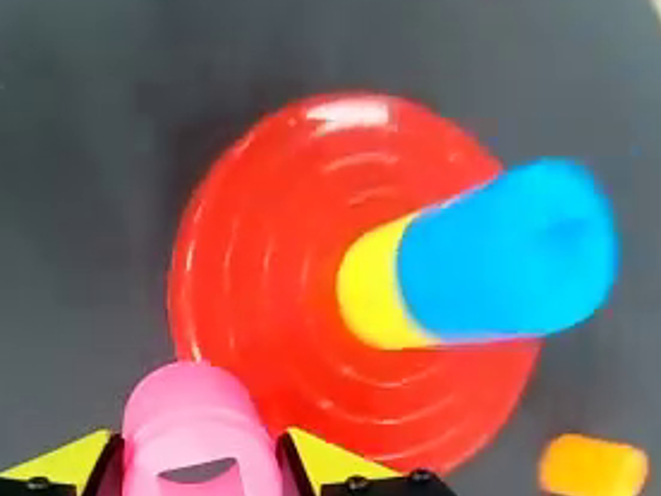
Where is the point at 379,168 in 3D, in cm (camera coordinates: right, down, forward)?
(2.1, -3.3, 21.2)

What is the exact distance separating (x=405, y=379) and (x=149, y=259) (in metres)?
0.12

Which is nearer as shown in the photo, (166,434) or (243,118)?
(166,434)

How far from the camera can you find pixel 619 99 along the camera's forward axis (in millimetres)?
312

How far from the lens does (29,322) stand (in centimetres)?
17.8

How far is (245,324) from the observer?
0.604 feet

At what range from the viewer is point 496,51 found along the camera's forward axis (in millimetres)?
277

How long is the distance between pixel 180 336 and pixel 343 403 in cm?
6.8

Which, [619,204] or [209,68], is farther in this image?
[619,204]

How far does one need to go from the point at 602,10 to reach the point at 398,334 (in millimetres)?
332

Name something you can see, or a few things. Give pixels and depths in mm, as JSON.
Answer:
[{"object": "pink cylinder", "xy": [197, 494], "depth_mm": 95}]

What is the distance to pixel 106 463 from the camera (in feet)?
0.28

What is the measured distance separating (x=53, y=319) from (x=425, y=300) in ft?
0.47

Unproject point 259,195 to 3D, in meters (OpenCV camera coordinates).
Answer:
(-0.027, -0.020, 0.194)

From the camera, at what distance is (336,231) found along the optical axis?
20.0 centimetres

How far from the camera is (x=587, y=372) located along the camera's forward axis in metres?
0.26

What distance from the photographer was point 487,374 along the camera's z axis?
0.21 m
